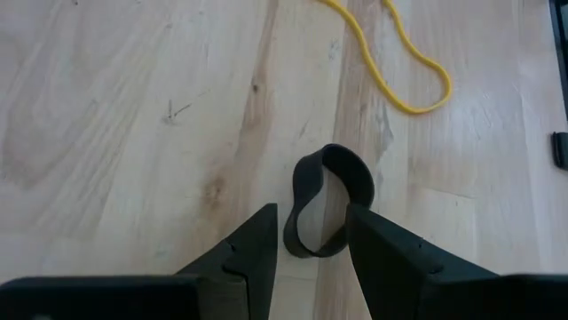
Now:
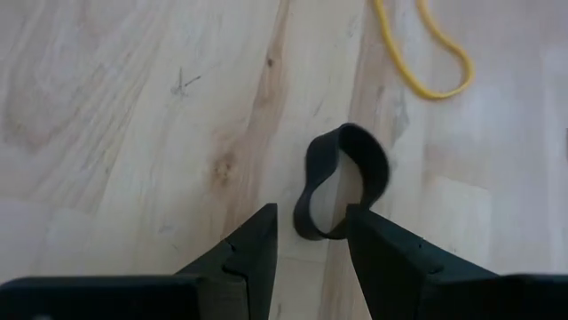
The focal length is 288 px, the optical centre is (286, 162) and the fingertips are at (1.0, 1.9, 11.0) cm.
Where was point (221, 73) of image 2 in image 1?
[209, 101]
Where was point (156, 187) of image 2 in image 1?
[149, 213]
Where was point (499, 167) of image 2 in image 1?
[483, 176]
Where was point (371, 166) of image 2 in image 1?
[356, 183]
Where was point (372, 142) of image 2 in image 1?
[356, 160]
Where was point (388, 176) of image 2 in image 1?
[373, 191]
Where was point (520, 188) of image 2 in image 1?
[505, 195]
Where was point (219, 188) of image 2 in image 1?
[210, 211]
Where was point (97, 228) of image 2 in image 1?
[92, 256]
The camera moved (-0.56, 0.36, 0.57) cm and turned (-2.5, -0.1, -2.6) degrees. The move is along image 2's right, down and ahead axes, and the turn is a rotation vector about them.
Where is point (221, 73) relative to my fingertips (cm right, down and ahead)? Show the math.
Match in image 1: (209, 101)
Lens distortion: small
With the camera's turn undone = (209, 101) rotated by (2.5, 0.1, 2.6) degrees = (212, 84)
Disparity in y = 84 - 73 = 11 px
Pixels from centre = 84 - 162 = -78 px
Depth = (focal length · move down - pixels from centre · move ahead) / disparity = (288 · 0.36 - (-78) · 0.57) / 11 = (103.68 - (-44.46)) / 11 = 148.14 / 11 = 13.5 cm
Right of the camera = (x - centre x) · depth / focal length = (221 - 286) · 13.5 / 288 = -3.0 cm
Down from the camera = (y - centre y) · depth / focal length = (73 - 162) · 13.5 / 288 = -4.2 cm
Offset = (right, down, depth) - fingertips = (-3.0, -4.2, 13.5) - (1.0, 1.9, 11.0) = (-4.0, -6.1, 2.5) cm
Would the fingertips close on that exact spot? no
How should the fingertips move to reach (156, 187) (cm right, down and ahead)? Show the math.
Match in image 1: (149, 213)
Lens distortion: small
With the camera's turn undone = (149, 213) rotated by (2.5, 0.1, 2.6) degrees = (149, 194)
Disparity in x = 149 - 156 = -7 px, too small to triangulate
Estimated depth ≈ 11.2 cm
Right of the camera = (x - centre x) · depth / focal length = (156 - 286) · 11.2 / 288 = -5.1 cm
Down from the camera = (y - centre y) · depth / focal length = (187 - 162) · 11.2 / 288 = 1.0 cm
Offset = (right, down, depth) - fingertips = (-5.1, 1.0, 11.2) - (1.0, 1.9, 11.0) = (-6.1, -0.9, 0.2) cm
Would the fingertips close on that exact spot? no
